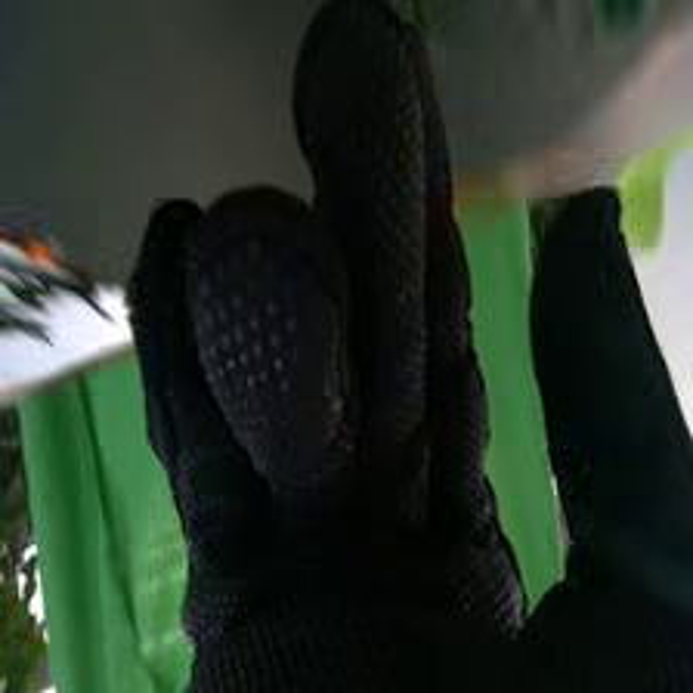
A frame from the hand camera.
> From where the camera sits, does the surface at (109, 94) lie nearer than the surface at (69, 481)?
Yes
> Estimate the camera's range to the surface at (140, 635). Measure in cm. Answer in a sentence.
The depth of the surface at (140, 635) is 120.6 cm.
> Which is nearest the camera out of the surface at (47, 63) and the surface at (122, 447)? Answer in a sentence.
Of the surface at (47, 63) and the surface at (122, 447), nearest the camera position is the surface at (47, 63).
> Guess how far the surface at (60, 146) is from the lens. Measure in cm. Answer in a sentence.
The z-distance from the camera to the surface at (60, 146) is 13.6 cm.
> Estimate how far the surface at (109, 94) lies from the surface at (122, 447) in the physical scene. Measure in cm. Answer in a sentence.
The surface at (122, 447) and the surface at (109, 94) are 136.1 cm apart.
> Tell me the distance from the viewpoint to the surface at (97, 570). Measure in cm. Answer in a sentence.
The camera's distance to the surface at (97, 570) comes out to 119.7 cm.
